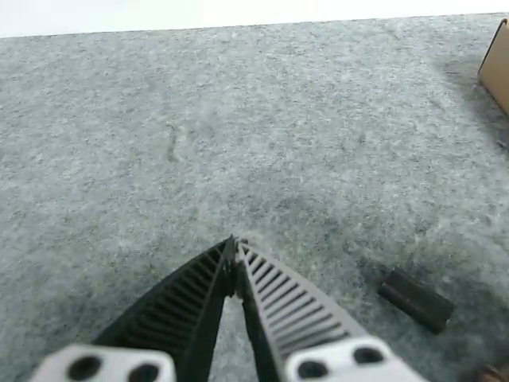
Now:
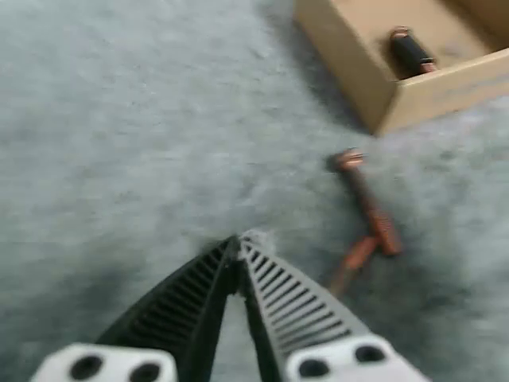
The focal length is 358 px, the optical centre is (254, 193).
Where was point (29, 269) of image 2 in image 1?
[203, 227]
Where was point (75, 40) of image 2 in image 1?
[270, 56]
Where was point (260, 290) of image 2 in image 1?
on the gripper
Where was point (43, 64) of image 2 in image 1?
[241, 69]
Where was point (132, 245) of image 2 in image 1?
[299, 232]
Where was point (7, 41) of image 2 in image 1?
[214, 49]
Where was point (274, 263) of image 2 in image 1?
on the gripper
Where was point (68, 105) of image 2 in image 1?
[258, 104]
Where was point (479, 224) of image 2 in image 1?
out of view
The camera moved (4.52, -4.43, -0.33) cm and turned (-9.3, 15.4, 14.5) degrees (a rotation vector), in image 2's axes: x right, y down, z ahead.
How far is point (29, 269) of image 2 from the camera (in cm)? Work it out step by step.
Same point in image 1: (203, 227)
Lens distortion: small
Corrected for the turn = (203, 227) rotated by (9.3, -15.4, -14.5) degrees = (103, 195)
Shift in x = 103 - 29 = 74 px
Pixels from centre = 103 - 254 = -151 px
Depth = (focal length · move right - pixels from centre · move ahead) / shift = (358 · 4.52 - (-151) · (-0.33)) / 74 = (1618.16 - 49.83) / 74 = 1568.33 / 74 = 21.2 cm
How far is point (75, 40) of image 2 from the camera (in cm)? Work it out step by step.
Same point in image 1: (270, 56)
Lens distortion: small
Corrected for the turn = (270, 56) rotated by (9.3, -15.4, -14.5) degrees = (123, -9)
Shift in y = -9 - 40 = -49 px
Pixels from centre = -9 - 193 = -202 px
Depth = (focal length · move down - pixels from centre · move ahead) / shift = (358 · (-4.43) - (-202) · (-0.33)) / (-49) = (-1585.94 - 66.66) / (-49) = -1652.6 / (-49) = 33.7 cm
